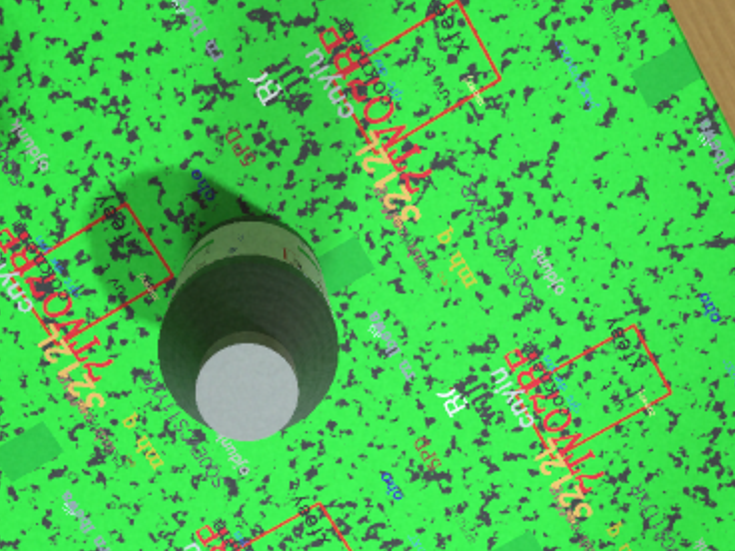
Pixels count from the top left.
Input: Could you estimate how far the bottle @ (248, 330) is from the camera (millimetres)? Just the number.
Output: 315
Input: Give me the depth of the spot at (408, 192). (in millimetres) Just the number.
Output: 433
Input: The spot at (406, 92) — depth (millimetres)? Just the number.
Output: 424
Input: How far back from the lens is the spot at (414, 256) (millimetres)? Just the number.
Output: 439
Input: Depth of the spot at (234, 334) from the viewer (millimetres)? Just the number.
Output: 309
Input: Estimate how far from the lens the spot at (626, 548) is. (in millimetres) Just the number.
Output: 478
